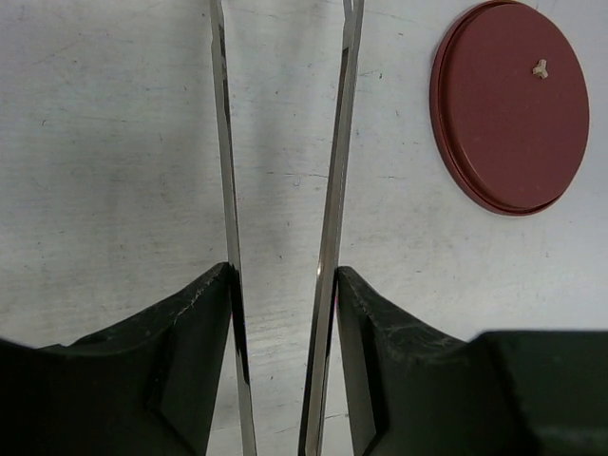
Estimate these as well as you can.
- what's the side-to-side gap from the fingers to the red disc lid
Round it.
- 14 cm to the right
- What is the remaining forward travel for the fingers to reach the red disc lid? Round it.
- 13 cm
